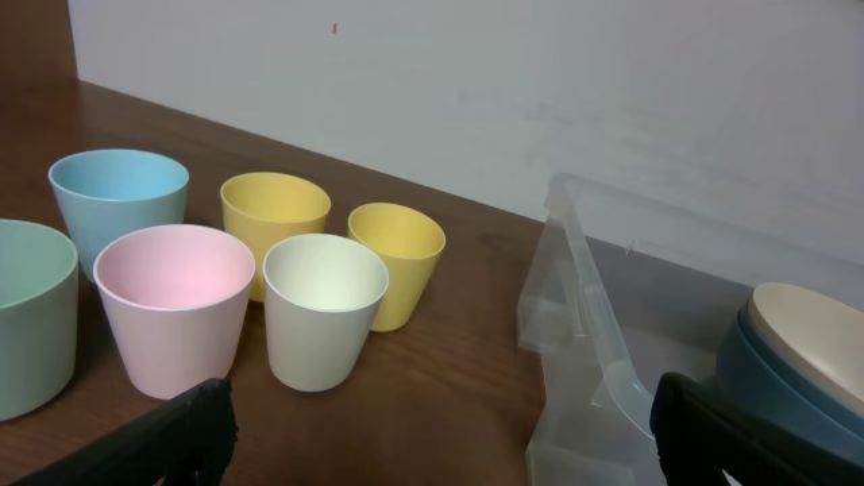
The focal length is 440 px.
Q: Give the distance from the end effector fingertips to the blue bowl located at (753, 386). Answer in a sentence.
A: Measured at the fingertips, my distance to the blue bowl located at (753, 386) is 34.2 centimeters.
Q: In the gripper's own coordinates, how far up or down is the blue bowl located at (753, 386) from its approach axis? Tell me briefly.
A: Shift 16.8 centimeters down.
